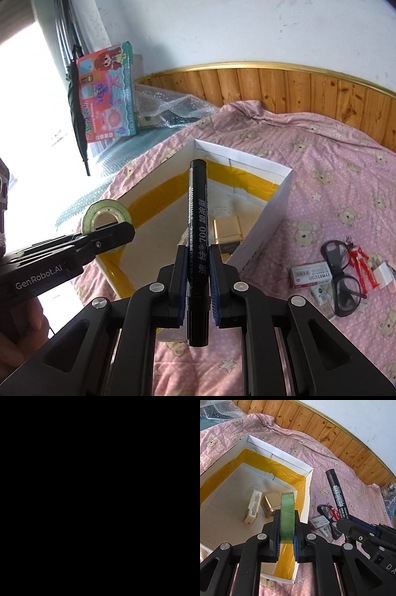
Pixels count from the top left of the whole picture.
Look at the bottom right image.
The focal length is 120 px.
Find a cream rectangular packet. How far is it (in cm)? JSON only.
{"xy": [253, 509], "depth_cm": 26.4}
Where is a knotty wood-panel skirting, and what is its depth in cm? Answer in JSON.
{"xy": [305, 414], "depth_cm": 58.9}
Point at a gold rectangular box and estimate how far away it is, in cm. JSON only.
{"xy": [269, 504], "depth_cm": 30.2}
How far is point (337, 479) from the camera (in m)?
0.154
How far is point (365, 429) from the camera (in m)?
0.551
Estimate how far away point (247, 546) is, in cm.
6.8
